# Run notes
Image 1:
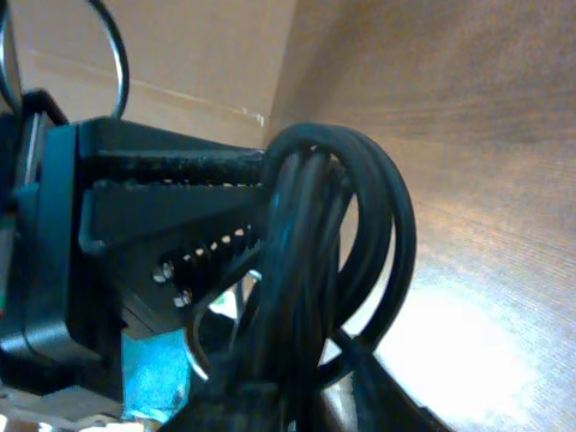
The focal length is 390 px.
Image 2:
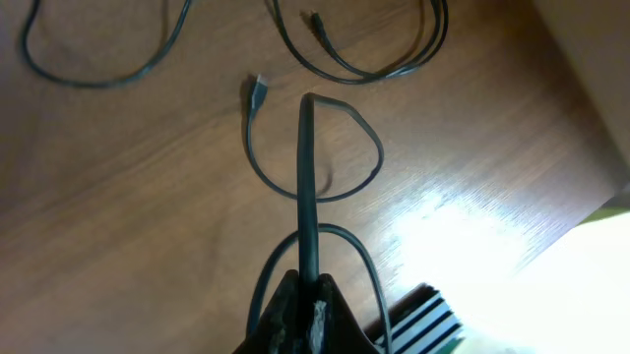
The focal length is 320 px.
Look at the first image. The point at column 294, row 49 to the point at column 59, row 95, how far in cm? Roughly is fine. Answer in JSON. {"result_cm": 44}
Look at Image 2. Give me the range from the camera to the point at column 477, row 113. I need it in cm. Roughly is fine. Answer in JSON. {"result_cm": 44}
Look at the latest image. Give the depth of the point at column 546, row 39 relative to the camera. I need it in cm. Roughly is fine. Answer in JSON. {"result_cm": 46}
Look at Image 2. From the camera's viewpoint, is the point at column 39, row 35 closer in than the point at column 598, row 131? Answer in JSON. {"result": true}
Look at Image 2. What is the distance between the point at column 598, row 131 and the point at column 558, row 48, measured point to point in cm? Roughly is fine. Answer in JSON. {"result_cm": 14}
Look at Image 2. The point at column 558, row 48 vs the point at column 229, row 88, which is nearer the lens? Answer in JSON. {"result": "point at column 229, row 88"}
